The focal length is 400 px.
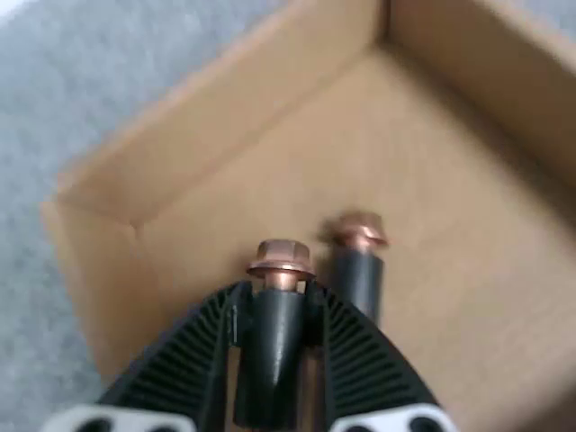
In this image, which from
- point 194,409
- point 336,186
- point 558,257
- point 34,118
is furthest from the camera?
point 34,118

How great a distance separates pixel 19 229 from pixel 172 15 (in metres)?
0.14

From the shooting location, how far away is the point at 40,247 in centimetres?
19.6

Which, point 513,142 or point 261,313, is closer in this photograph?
point 261,313

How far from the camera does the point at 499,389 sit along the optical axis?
126mm

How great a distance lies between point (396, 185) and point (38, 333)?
0.17 m

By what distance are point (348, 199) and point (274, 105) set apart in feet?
0.16

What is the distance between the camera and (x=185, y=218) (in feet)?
0.58

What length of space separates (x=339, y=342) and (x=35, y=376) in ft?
0.48

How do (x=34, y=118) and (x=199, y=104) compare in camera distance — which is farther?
(x=34, y=118)

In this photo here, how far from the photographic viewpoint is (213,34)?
0.22 m

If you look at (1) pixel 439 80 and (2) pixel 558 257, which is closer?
(2) pixel 558 257

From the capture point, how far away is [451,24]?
14.2 centimetres

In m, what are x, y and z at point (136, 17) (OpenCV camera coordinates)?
(-0.096, -0.118, 0.241)

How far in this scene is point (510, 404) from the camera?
4.87 inches

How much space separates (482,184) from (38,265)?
0.651 ft

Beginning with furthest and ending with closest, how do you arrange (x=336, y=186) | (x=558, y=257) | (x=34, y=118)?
(x=34, y=118)
(x=336, y=186)
(x=558, y=257)

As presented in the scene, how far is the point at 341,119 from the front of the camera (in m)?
0.17

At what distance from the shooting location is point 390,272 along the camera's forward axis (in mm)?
147

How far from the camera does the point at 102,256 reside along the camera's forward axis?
0.15 m

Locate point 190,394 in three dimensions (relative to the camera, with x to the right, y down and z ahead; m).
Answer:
(-0.022, 0.036, 0.081)

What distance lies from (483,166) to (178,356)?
0.406 feet

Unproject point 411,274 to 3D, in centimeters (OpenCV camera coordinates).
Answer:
(4.1, 2.1, 14.5)
